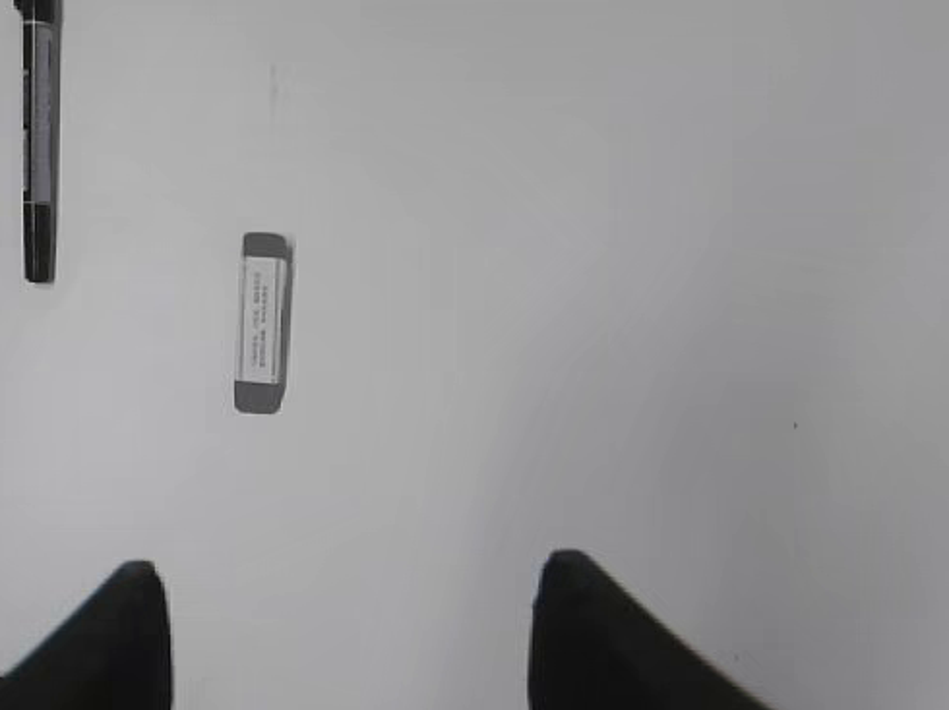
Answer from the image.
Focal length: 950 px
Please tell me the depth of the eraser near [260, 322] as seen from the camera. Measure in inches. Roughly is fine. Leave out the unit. 13
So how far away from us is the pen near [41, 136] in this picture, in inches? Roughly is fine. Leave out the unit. 13
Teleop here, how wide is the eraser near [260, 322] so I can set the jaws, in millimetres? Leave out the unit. 18
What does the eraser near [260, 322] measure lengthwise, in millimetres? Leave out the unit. 66
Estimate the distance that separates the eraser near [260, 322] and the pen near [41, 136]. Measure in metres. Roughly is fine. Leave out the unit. 0.10
